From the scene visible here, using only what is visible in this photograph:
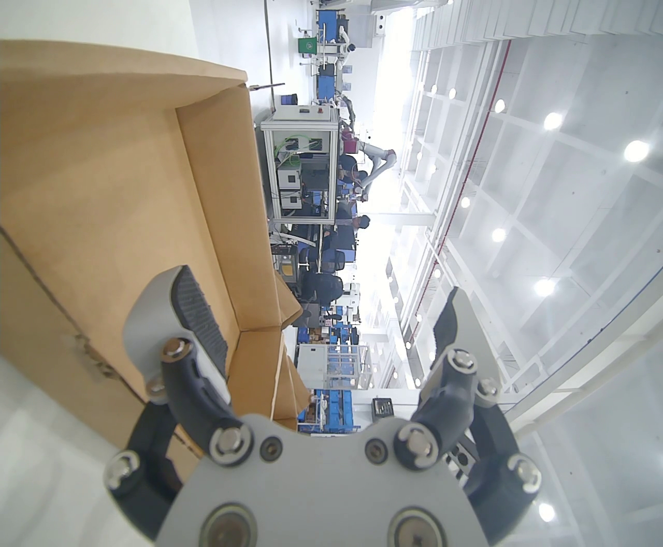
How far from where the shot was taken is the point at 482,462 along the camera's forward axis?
0.070 metres

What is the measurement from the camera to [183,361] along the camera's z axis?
71mm

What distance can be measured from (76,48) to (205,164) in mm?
192

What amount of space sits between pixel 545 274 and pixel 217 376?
3203 millimetres

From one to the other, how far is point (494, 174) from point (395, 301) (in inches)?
114.65

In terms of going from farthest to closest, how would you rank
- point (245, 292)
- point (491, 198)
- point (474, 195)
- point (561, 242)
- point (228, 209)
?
point (474, 195), point (491, 198), point (561, 242), point (245, 292), point (228, 209)

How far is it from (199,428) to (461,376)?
78 mm

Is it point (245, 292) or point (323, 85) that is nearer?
point (245, 292)

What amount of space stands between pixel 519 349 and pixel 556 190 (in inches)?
64.89

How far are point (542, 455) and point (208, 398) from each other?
3.734 metres

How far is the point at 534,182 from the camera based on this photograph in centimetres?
242.9

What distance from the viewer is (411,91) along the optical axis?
181.20 inches

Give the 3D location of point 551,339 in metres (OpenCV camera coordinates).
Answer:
(2.159, 0.592, 2.216)

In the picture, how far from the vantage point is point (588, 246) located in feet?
6.254

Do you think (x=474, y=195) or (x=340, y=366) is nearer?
(x=474, y=195)

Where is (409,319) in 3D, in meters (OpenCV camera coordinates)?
(1.736, 0.847, 4.920)

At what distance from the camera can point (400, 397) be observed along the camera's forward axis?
5811 millimetres

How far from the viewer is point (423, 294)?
4596 mm

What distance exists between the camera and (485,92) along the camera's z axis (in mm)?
2920

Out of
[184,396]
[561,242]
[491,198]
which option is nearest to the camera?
[184,396]

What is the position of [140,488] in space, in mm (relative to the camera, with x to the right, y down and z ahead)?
(-49, 56, 61)

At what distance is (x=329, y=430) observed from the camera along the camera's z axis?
611.9 cm

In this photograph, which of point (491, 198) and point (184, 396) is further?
point (491, 198)
